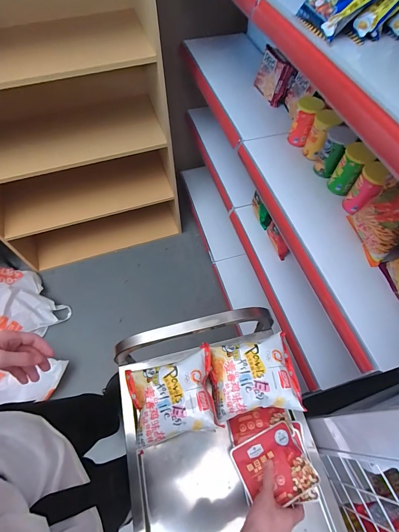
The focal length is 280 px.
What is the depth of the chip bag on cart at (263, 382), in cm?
56.2
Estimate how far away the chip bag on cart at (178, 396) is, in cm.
55.3
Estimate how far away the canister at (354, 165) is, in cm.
68.7
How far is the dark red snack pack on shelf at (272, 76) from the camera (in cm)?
91.0
